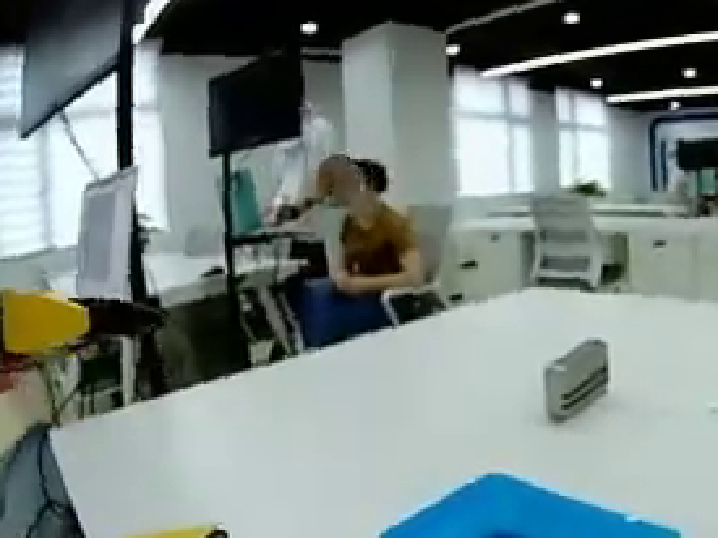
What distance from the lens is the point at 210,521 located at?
445 mm

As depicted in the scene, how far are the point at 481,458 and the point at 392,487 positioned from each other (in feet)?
0.30

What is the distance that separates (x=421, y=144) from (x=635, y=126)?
199.8 centimetres

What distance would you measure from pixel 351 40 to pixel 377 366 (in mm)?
3729

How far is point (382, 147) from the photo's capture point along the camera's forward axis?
3931 millimetres

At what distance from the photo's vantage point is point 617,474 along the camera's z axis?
0.41m

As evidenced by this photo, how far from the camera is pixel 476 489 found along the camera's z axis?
0.38 m

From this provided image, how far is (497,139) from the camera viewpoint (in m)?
4.60

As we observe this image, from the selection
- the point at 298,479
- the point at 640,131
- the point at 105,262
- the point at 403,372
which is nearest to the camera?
the point at 298,479

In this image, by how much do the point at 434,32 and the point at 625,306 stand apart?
369.0 centimetres

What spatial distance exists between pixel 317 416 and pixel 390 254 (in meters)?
1.49

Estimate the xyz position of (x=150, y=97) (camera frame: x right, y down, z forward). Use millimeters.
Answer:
(-1681, -1269, 3925)

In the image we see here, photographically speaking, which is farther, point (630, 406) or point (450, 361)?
point (450, 361)

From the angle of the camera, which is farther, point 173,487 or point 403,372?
point 403,372

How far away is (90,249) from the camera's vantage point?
0.91 m

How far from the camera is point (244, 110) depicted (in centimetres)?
190.0

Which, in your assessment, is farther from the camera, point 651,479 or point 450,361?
point 450,361

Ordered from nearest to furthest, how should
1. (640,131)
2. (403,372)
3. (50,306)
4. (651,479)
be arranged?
(50,306)
(651,479)
(403,372)
(640,131)

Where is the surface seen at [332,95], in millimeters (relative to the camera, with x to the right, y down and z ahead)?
(-280, -1489, 4658)

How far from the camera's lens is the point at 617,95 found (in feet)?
14.13

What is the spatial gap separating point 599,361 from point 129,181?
71.9 cm

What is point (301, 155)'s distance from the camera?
2.53m

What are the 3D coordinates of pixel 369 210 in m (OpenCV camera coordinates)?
(0.037, -0.221, 2.096)
